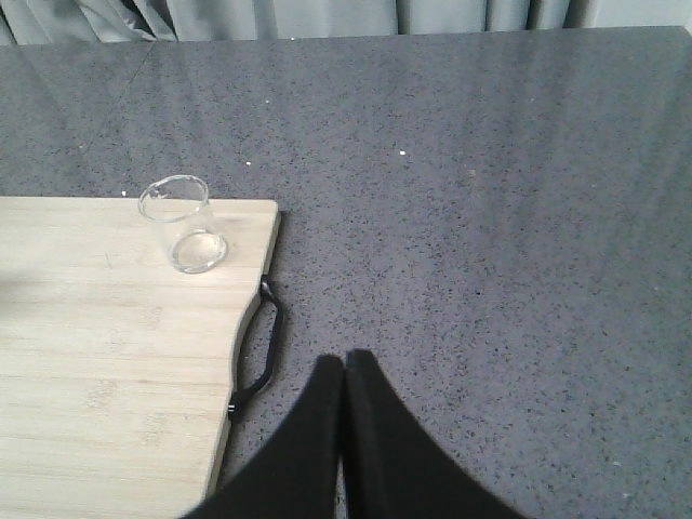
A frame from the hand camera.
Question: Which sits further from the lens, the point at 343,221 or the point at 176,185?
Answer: The point at 343,221.

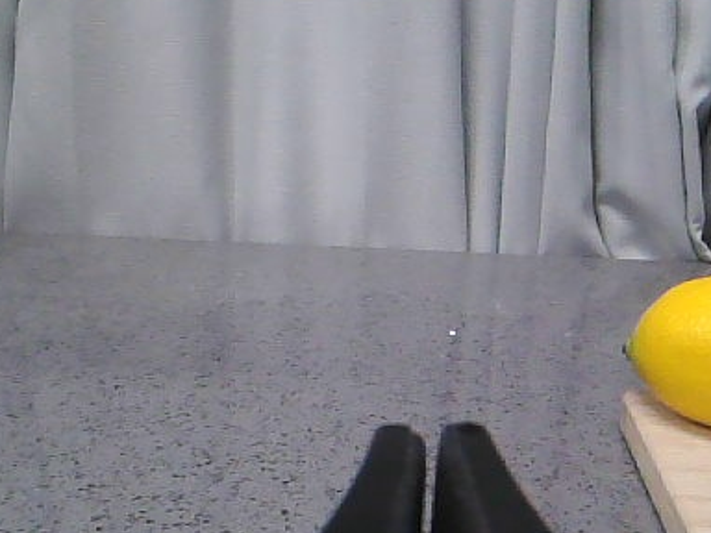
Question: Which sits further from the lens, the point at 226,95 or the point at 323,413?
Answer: The point at 226,95.

